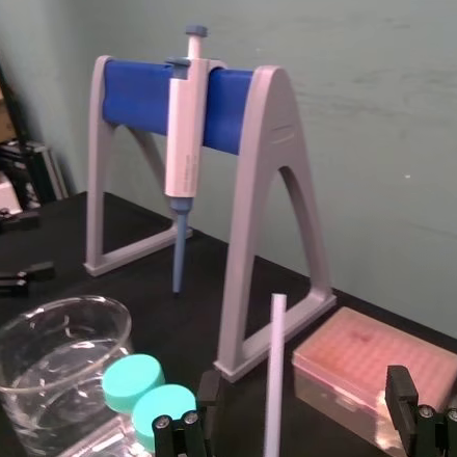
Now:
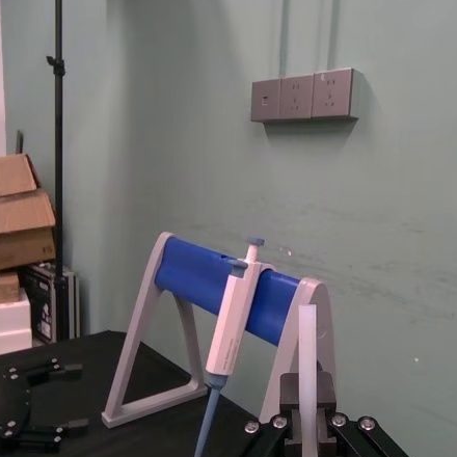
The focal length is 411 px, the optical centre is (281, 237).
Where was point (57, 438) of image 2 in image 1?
[21, 282]
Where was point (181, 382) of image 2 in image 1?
[163, 228]
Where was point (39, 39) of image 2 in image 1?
out of view
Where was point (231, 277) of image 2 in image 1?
[173, 81]
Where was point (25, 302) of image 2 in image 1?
[6, 184]
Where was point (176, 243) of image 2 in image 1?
[116, 66]
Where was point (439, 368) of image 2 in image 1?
[432, 181]
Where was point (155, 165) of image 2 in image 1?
[96, 1]
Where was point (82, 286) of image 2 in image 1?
[60, 160]
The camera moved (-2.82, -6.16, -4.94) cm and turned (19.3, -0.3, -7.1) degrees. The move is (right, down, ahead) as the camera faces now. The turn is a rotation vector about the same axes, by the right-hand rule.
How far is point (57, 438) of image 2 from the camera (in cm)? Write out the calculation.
In image 1: (21, 282)
Lens distortion: small
Corrected for the turn = (21, 282) rotated by (-19.3, 0.3, 7.1) degrees = (-11, 395)
Parallax in x = -11 - 57 = -68 px
Pixels from centre = -11 - 281 = -292 px
Depth = (focal length × move right - pixels from centre × move ahead) / parallax = (411 × (-2.82) - (-292) × (-4.94)) / (-68) = (-1159.02 - 1442.48) / (-68) = -2601.5 / (-68) = 38.3 cm
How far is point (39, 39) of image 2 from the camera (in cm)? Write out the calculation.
In image 1: out of view, so can't triangulate
Depth by eye ≈ 185.6 cm
